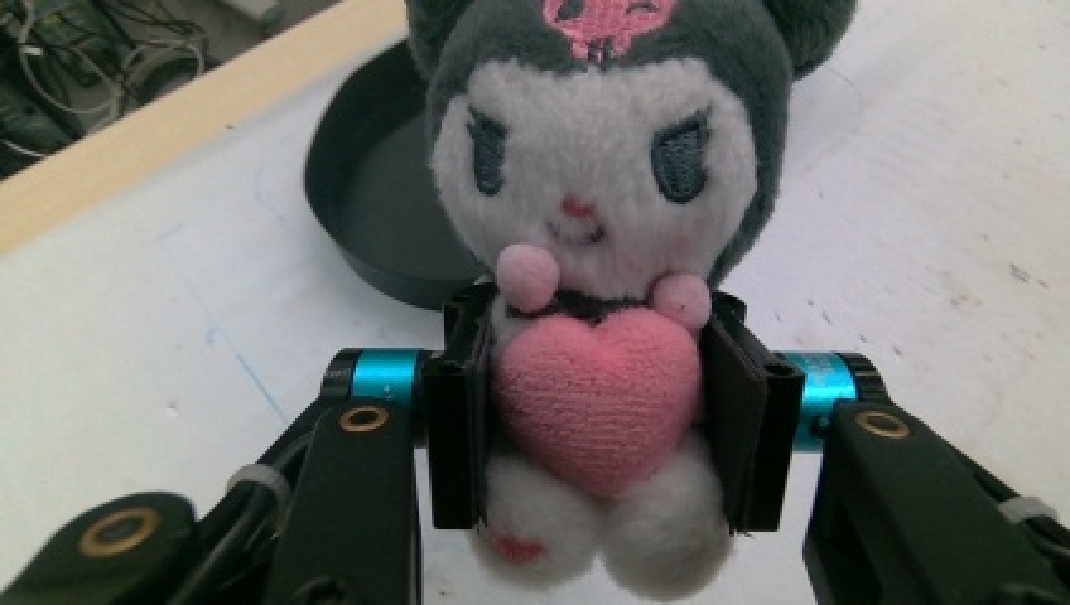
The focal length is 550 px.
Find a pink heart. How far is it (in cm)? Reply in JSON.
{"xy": [596, 384], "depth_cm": 6.7}
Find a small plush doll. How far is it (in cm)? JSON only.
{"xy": [606, 102], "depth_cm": 6.1}
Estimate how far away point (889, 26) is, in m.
0.323
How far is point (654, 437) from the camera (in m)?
0.070
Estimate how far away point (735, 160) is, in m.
0.063
